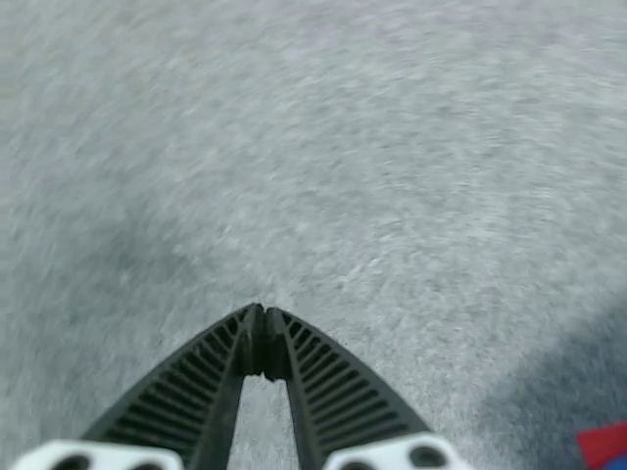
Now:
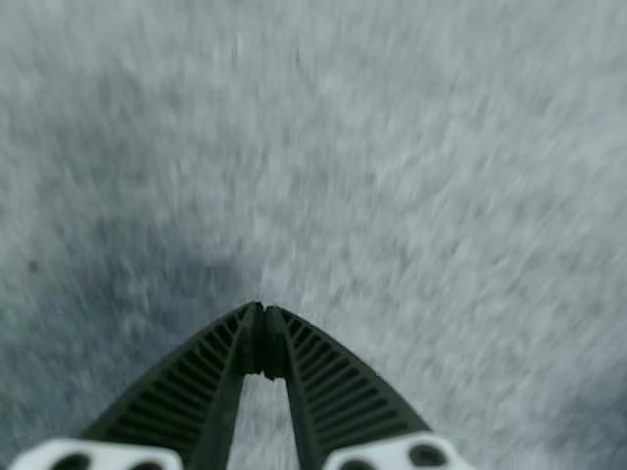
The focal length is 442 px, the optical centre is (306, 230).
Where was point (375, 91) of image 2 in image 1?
[339, 230]
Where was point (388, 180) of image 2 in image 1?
[358, 286]
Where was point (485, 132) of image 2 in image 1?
[411, 240]
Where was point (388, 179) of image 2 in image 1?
[357, 286]
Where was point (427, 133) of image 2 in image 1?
[376, 250]
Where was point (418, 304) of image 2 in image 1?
[390, 360]
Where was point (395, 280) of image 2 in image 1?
[373, 348]
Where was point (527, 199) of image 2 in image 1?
[445, 277]
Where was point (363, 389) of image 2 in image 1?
on the gripper
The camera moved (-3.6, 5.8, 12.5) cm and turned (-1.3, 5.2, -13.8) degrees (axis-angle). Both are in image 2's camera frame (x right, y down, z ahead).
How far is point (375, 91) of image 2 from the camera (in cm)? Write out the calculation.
Same point in image 1: (339, 230)
Lens distortion: small
Without the rotation = (339, 230) rotated by (1.3, -5.2, 13.8) degrees = (299, 223)
Disparity in y = 223 − 91 = 132 px
Pixels from centre = 223 − 230 = -7 px
Depth = (focal length × move down − pixels from centre × move ahead) ÷ disparity = (442 × 5.8 − (-7) × 12.5) ÷ 132 = (2563.6 − (-87.5)) ÷ 132 = 2651.1 ÷ 132 = 20.1 cm
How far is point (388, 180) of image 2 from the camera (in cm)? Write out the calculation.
Same point in image 1: (358, 286)
Lens distortion: small
Without the rotation = (358, 286) rotated by (1.3, -5.2, 13.8) degrees = (304, 282)
Disparity in y = 282 − 180 = 102 px
Pixels from centre = 282 − 230 = 52 px
Depth = (focal length × move down − pixels from centre × move ahead) ÷ disparity = (442 × 5.8 − 52 × 12.5) ÷ 102 = (2563.6 − 650) ÷ 102 = 1913.6 ÷ 102 = 18.8 cm
